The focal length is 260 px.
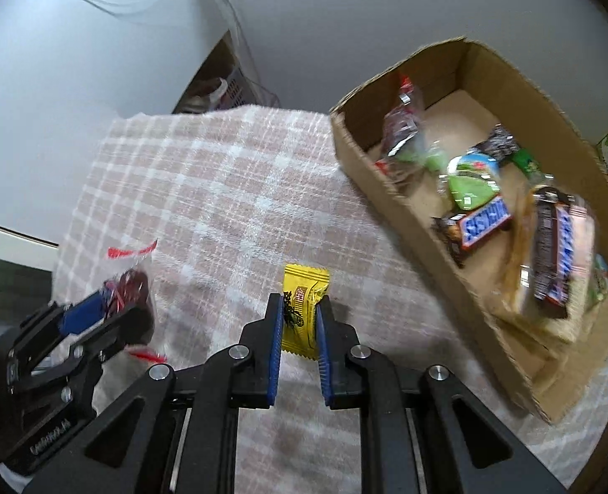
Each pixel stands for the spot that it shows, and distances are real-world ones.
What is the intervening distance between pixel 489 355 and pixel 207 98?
77.3 centimetres

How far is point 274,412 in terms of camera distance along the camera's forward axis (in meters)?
0.177

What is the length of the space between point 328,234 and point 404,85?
131 millimetres

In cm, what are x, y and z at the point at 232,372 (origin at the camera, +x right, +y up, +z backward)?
(-2.1, -3.8, -6.9)

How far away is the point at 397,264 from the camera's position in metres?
0.182

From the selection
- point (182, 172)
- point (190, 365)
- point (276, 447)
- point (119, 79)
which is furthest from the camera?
point (119, 79)

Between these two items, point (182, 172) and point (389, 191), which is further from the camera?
point (182, 172)

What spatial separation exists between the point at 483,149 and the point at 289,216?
0.176 meters

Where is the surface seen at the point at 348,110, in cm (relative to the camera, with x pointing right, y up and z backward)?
(3.1, 9.5, -16.0)

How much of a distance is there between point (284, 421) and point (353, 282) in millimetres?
126

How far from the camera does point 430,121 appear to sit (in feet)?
0.624

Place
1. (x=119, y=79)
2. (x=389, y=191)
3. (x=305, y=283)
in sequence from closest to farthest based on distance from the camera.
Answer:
(x=305, y=283), (x=389, y=191), (x=119, y=79)

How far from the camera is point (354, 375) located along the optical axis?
0.238 feet

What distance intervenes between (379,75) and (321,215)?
0.118 m

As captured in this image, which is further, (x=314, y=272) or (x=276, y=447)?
(x=276, y=447)

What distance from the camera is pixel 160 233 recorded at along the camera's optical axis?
0.230 m

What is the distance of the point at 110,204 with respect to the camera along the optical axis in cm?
25.8

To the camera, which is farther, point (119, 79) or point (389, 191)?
point (119, 79)

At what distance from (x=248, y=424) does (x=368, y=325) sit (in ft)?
0.432

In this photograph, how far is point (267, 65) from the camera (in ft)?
2.074

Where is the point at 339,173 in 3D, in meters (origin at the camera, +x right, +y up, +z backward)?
(0.029, 0.060, -0.204)

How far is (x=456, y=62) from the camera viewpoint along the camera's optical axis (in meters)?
0.168

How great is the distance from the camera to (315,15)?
418 millimetres
